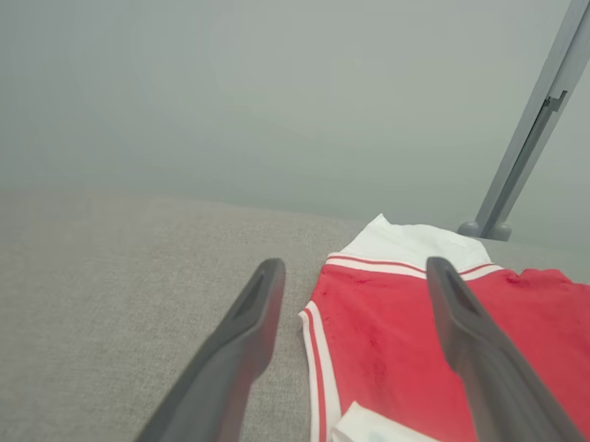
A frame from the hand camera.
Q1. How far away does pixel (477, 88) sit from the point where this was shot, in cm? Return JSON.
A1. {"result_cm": 54.4}

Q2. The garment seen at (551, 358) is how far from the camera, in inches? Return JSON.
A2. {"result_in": 8.3}

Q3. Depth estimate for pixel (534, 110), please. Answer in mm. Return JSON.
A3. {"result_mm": 553}

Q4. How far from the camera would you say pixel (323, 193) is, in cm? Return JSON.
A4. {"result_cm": 65.8}

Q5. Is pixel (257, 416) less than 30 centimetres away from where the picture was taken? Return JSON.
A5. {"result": true}

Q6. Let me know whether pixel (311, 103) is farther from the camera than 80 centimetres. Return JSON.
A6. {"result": false}

